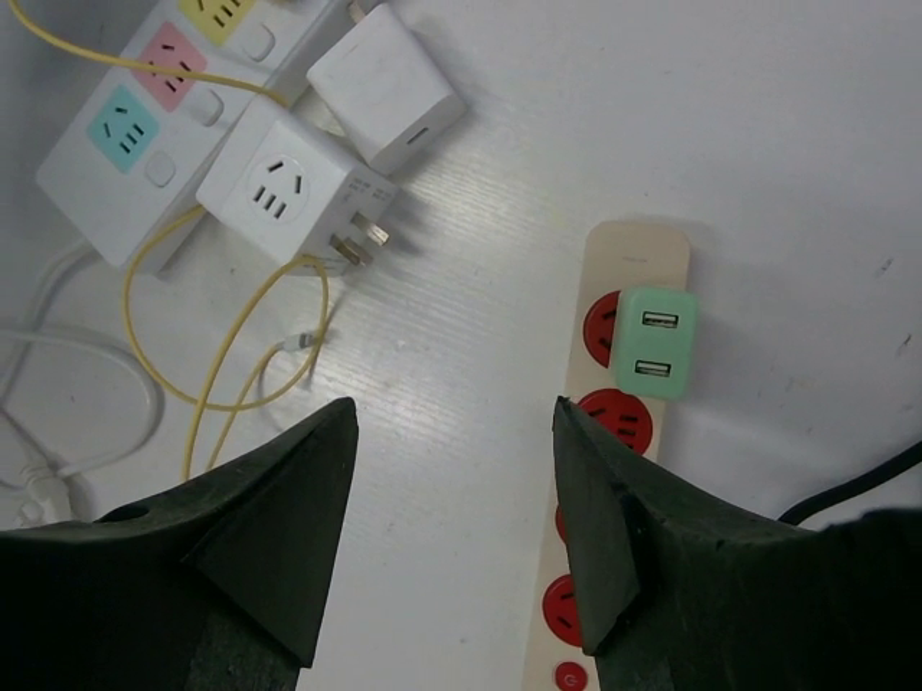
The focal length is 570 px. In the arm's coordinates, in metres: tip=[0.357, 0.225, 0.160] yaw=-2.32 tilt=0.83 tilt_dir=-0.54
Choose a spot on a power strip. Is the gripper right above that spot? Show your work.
Power strip: at (628, 255)
Where the gripper would land: (529, 359)
Gap right in the picture ≈ 0.049 m
Gap up in the picture ≈ 0.051 m
Picture right, in the arm's axes = (cos(yaw), sin(yaw)) = (cos(-2.32), sin(-2.32)) = (-0.681, -0.732)
Picture up, in the arm's axes = (-sin(yaw), cos(yaw)) = (0.732, -0.681)
Move = gap right × picture right + gap up × picture up = 0.049 × (-0.681, -0.732) + 0.051 × (0.732, -0.681) = (0.004, -0.071) m
Target = tip + move = (0.357, 0.225) + (0.004, -0.071) = (0.361, 0.154) m
Distance to move = √(0.004² + (-0.071)²) = 0.071 m
Lined up (within 0.02 m)? 0.071 ≥ 0.02, so no
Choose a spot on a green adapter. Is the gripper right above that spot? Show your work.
Green adapter: at (657, 317)
Where the gripper would land: (529, 359)
Gap right in the picture ≈ 0.057 m
Gap up in the picture ≈ 0.023 m
Picture right, in the arm's axes = (cos(yaw), sin(yaw)) = (cos(-2.32), sin(-2.32)) = (-0.681, -0.732)
Picture up, in the arm's axes = (-sin(yaw), cos(yaw)) = (0.732, -0.681)
Move = gap right × picture right + gap up × picture up = 0.057 × (-0.681, -0.732) + 0.023 × (0.732, -0.681) = (-0.022, -0.057) m
Target = tip + move = (0.357, 0.225) + (-0.022, -0.057) = (0.335, 0.168) m
Distance to move = √((-0.022)² + (-0.057)²) = 0.061 m
Lined up (within 0.02 m)? 0.061 ≥ 0.02, so no
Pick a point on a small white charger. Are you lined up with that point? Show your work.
Small white charger: at (389, 97)
Where the gripper would land: (529, 359)
Gap right in the picture ≈ -0.061 m
Gap up in the picture ≈ 0.126 m
Picture right, in the arm's axes = (cos(yaw), sin(yaw)) = (cos(-2.32), sin(-2.32)) = (-0.681, -0.732)
Picture up, in the arm's axes = (-sin(yaw), cos(yaw)) = (0.732, -0.681)
Move = gap right × picture right + gap up × picture up = -0.061 × (-0.681, -0.732) + 0.126 × (0.732, -0.681) = (0.134, -0.041) m
Target = tip + move = (0.357, 0.225) + (0.134, -0.041) = (0.491, 0.184) m
Distance to move = √(0.134² + (-0.041)²) = 0.140 m
Lined up (within 0.02 m)? 0.140 ≥ 0.02, so no
